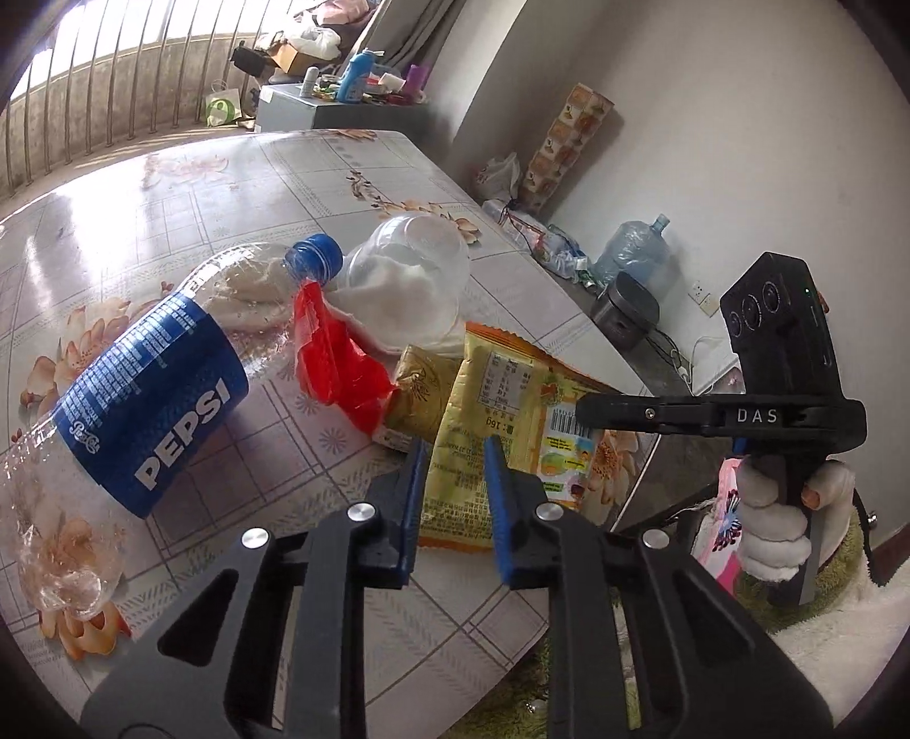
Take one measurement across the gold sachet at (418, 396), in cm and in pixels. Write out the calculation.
Actual span ≈ 4.4 cm
Endpoints: (405, 434), (434, 351)
Apparent span = √((434 - 405)² + (434 - 351)²) = 88 px
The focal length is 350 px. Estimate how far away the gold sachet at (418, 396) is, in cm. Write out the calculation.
Distance from the camera = focal length · actual span / apparent span = 350 · 4.4 / 88 = 17.5 cm
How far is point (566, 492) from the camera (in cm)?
16.4
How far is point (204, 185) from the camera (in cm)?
24.9
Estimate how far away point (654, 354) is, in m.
1.435
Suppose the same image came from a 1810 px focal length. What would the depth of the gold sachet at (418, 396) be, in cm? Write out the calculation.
Distance from the camera = focal length · actual span / apparent span = 1810 · 4.4 / 88 = 90.5 cm
